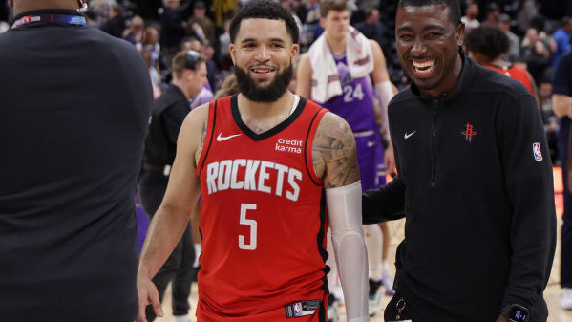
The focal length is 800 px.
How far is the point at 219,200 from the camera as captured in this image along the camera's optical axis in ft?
9.86

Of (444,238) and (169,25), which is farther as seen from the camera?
(169,25)

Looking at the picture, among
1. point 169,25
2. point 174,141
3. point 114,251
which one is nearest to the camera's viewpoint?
point 114,251

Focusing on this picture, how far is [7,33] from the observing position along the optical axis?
7.74 ft

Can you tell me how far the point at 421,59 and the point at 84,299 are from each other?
1.36 m

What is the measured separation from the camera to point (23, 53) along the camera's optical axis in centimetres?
232

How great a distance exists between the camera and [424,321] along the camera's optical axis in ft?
9.22

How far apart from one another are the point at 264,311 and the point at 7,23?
48.6ft

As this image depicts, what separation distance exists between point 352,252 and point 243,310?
47cm

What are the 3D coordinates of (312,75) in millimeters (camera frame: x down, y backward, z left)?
(-681, -6303, -212)

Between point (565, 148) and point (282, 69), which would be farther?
point (565, 148)

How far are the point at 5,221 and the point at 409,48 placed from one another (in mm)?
1434

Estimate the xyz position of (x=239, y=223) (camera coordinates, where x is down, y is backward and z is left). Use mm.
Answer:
(232, -2985, 175)

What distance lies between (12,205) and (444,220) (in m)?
1.40

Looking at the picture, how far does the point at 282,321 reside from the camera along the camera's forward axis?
9.58ft

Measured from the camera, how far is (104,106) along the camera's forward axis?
2415 mm

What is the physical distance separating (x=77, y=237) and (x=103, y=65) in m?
0.52

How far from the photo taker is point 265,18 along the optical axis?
10.2ft

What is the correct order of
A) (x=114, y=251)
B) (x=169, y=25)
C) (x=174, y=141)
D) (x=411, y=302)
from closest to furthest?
(x=114, y=251) → (x=411, y=302) → (x=174, y=141) → (x=169, y=25)

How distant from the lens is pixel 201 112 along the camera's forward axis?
3.21 meters

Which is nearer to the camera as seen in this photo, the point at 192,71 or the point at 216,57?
the point at 192,71

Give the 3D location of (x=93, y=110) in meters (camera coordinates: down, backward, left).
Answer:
(-0.15, -2.39, 0.58)

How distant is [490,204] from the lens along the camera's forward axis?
2673 millimetres
